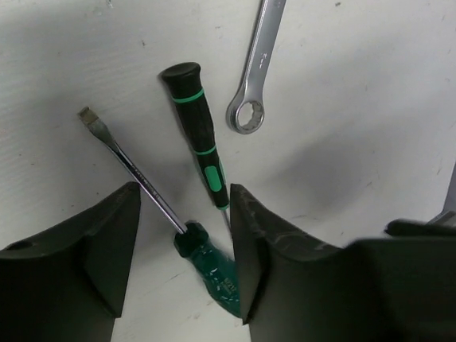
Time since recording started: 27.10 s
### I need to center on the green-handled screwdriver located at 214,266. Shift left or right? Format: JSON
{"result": "right"}

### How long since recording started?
It has been 27.10 s since recording started.

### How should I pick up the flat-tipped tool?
Grip it by its handle and keep the tip pointed away from people.

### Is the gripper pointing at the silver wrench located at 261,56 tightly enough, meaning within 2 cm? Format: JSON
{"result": false}

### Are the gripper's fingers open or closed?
They are open.

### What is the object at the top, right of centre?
It is a silver wrench with a ring-shaped end.

